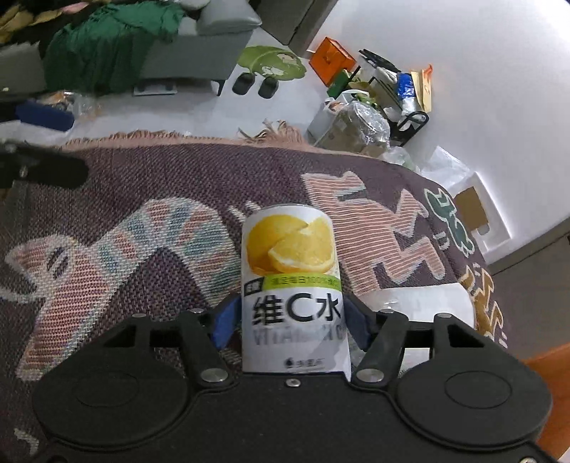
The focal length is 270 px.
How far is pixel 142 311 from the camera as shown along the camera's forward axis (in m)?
0.14

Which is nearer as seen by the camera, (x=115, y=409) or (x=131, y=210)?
(x=115, y=409)

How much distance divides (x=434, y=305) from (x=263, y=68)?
2.13 m

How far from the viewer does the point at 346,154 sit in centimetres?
33.6

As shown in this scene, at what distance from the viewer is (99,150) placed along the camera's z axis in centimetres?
17.2

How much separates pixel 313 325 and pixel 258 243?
0.163 feet

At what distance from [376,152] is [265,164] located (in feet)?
3.56

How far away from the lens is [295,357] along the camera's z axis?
10.7cm

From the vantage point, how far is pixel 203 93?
134.2cm

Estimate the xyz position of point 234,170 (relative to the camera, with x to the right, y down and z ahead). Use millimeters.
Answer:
(-50, -56, 221)

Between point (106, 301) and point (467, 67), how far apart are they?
6.323 ft

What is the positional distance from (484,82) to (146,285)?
1.83 meters

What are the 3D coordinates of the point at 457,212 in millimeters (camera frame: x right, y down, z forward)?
(291, -43, 404)

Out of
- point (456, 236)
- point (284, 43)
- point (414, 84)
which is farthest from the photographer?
point (284, 43)

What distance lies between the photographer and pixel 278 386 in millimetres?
54

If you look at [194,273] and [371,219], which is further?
[371,219]

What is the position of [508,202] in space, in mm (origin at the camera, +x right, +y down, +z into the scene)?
(1247, -194, 1145)

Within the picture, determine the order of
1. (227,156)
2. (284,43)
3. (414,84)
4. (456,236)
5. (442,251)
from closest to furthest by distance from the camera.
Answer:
(227,156), (442,251), (456,236), (414,84), (284,43)

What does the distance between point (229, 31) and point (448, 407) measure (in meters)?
1.44

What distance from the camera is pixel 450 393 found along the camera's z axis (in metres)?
0.04

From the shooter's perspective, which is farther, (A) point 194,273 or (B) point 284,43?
(B) point 284,43

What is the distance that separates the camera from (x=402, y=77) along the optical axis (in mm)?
1375

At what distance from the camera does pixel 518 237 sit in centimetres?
111.5
